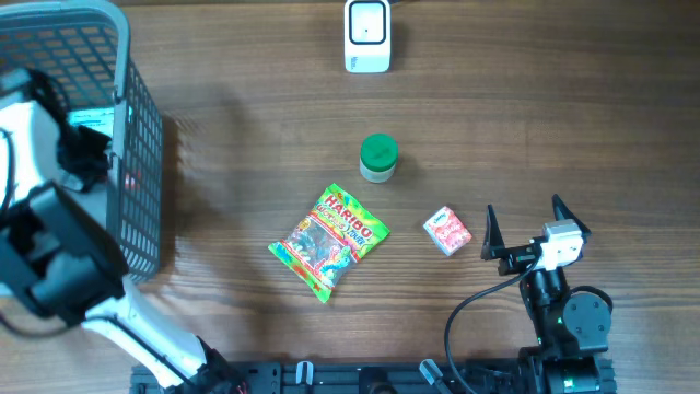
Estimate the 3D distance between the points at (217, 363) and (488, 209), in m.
0.45
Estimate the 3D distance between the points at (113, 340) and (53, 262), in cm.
12.5
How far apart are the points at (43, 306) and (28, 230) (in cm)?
7.9
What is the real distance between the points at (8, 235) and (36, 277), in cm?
5.4
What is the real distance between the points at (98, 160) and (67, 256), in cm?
31.9
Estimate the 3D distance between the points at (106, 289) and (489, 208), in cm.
50.9
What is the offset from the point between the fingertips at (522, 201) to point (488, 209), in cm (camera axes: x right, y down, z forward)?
-5.1, 1.1, -0.2
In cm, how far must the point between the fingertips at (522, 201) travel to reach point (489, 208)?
5.3
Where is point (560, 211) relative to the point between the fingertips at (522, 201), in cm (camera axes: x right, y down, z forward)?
5.5, 1.4, -0.3
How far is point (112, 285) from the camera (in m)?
0.52
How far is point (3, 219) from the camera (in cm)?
48.3
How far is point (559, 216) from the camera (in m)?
0.74
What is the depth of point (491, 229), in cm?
70.5
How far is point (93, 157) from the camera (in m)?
0.77
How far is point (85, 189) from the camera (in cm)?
78.0
